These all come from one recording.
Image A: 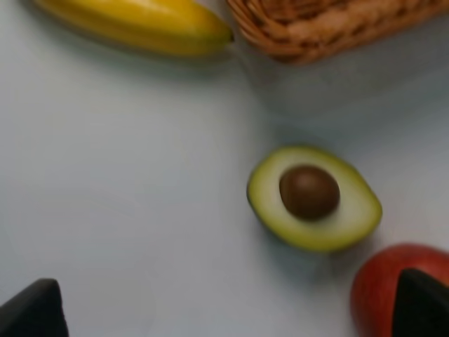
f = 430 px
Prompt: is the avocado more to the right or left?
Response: right

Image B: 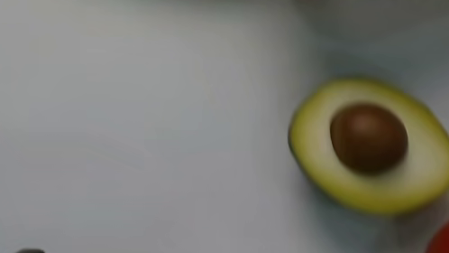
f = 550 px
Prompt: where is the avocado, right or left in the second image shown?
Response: right

